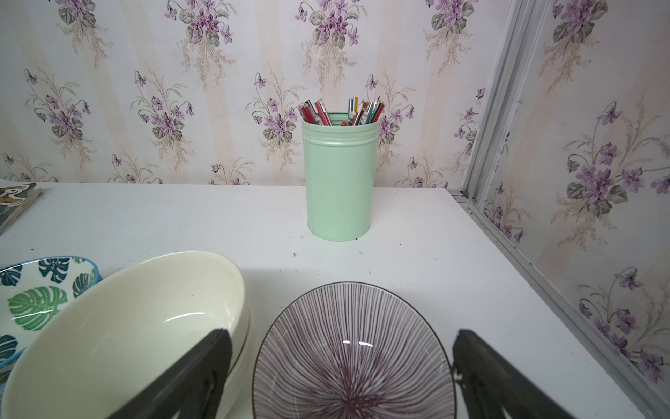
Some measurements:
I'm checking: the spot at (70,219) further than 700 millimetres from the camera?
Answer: no
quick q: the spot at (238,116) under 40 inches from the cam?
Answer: yes
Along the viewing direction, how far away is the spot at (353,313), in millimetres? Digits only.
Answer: 188
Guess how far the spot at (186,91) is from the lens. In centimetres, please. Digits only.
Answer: 46.5
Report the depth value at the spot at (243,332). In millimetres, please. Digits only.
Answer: 150
